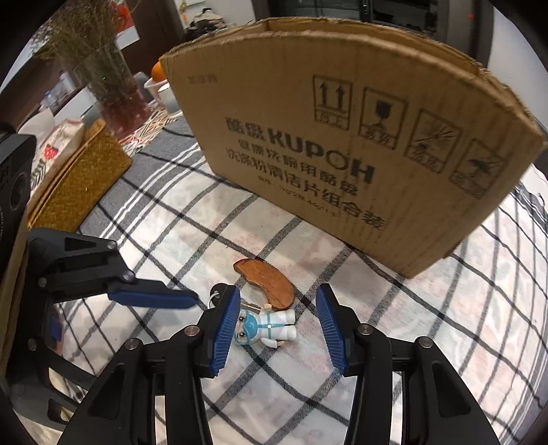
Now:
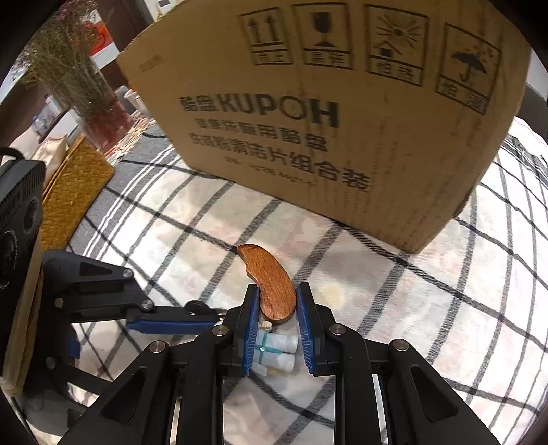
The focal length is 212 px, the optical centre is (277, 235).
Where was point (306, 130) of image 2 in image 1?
[342, 178]
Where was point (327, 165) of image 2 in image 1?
[353, 205]
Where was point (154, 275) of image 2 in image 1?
[177, 274]
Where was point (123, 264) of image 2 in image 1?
[143, 259]
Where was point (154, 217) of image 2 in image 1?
[177, 218]
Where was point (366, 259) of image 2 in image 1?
[369, 279]
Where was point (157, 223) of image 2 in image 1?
[180, 224]
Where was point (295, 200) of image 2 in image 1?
[315, 222]
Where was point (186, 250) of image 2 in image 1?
[210, 254]
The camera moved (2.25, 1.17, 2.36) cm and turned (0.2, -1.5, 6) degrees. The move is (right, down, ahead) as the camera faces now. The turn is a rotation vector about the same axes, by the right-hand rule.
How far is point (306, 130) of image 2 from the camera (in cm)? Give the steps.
Same point in image 1: (342, 178)
Lens distortion: too large to triangulate
Depth ≈ 8.5 cm
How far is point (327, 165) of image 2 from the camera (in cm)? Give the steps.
Same point in image 1: (353, 205)
Lens distortion: small
Without the rotation = (353, 205) rotated by (-0.2, 1.5, -6) degrees = (356, 197)
Parallax in y = 197 − 165 = 32 px
Pixels from centre = 197 − 235 = -38 px
Depth = (focal length × move down − pixels from centre × move ahead) ÷ parallax = (212 × 1.17 − (-38) × 2.36) ÷ 32 = (248.04 − (-89.68)) ÷ 32 = 337.72 ÷ 32 = 10.6 cm
